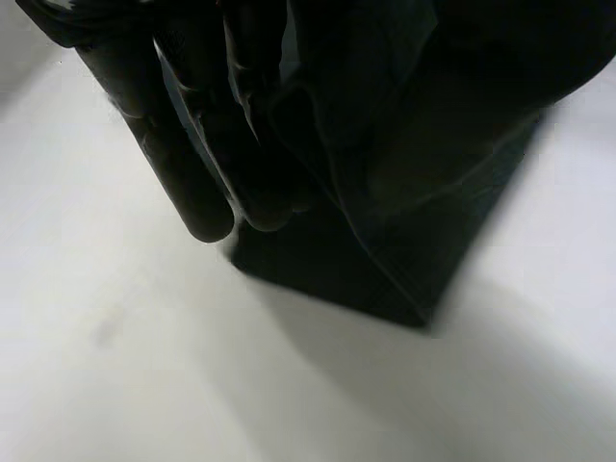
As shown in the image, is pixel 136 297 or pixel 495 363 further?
pixel 136 297

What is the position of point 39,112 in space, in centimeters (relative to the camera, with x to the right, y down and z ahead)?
(-39.8, -18.1, 55.5)

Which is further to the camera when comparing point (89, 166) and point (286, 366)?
point (89, 166)

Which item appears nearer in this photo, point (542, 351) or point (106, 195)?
point (542, 351)

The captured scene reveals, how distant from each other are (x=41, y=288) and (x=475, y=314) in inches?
17.22

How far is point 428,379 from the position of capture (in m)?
0.292

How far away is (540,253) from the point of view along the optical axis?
1.019 feet

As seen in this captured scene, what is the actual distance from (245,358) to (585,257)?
0.294 m

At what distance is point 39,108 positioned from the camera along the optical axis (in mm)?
560

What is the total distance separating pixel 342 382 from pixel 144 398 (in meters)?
0.177

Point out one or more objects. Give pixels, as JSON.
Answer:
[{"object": "cloth", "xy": [416, 252]}]

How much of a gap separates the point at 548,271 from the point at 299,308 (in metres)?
0.208

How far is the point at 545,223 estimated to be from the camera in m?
0.318

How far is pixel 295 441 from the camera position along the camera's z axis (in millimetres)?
293

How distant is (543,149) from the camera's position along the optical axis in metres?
0.346

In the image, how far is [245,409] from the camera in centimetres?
31.2

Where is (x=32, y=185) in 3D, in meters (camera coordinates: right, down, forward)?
(-0.357, -0.063, 0.483)

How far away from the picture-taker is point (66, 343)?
373 millimetres
